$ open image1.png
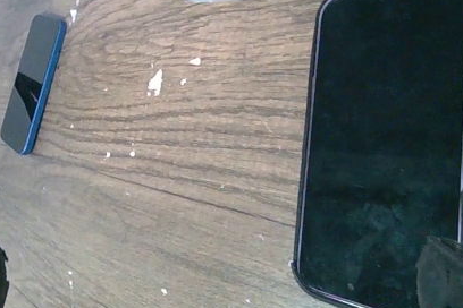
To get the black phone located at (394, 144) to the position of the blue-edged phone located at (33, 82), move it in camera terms 263 millimetres to the left, 41 millimetres up and 273 millimetres forward.
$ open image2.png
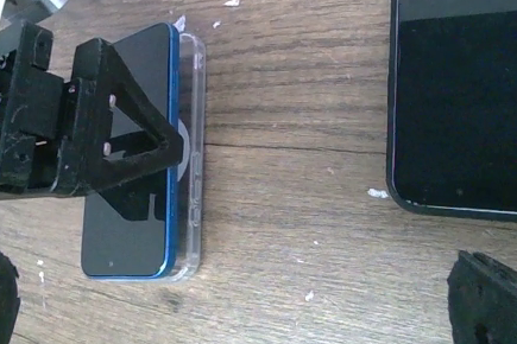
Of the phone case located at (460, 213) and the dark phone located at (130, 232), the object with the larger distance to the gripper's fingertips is the dark phone.
